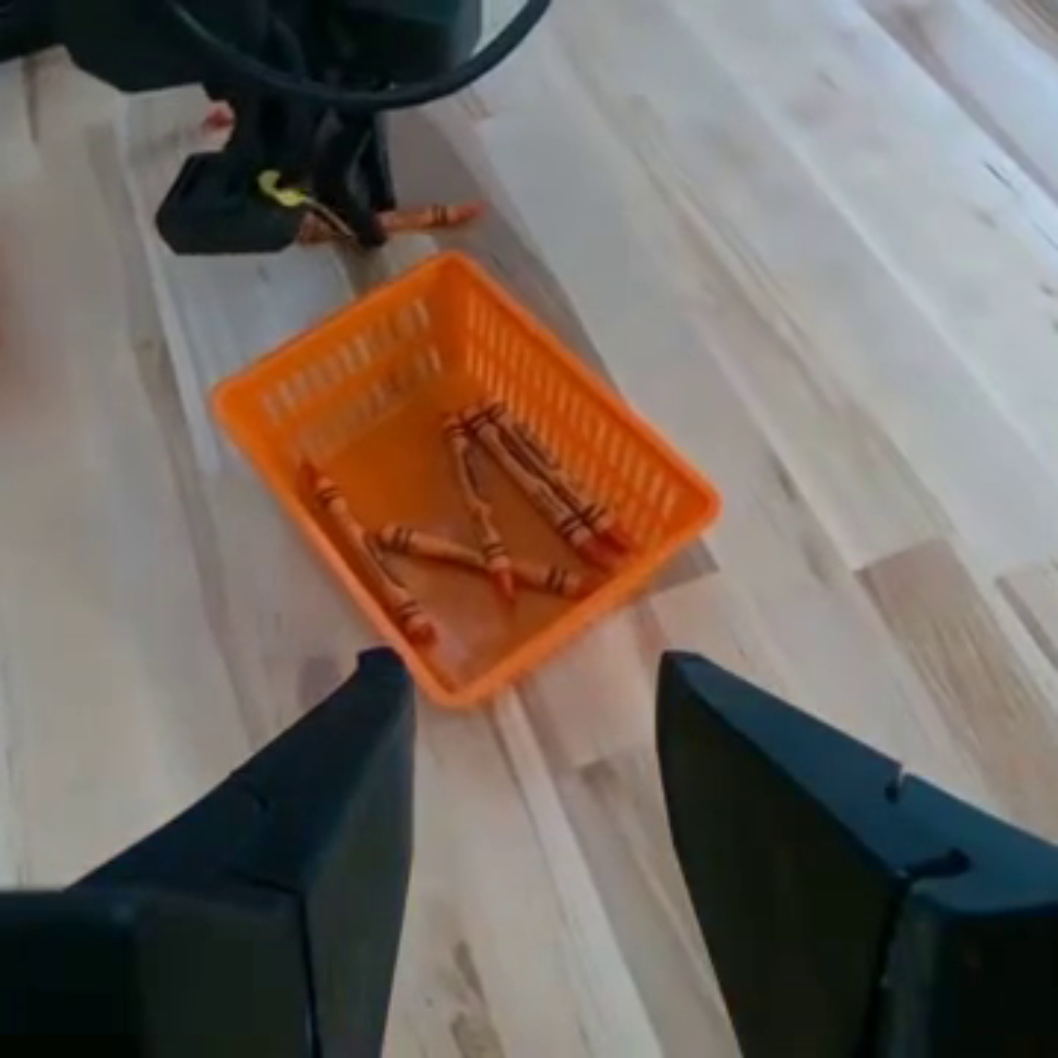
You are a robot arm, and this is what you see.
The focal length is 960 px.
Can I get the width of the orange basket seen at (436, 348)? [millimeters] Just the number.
120

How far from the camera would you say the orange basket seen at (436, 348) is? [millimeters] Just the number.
392

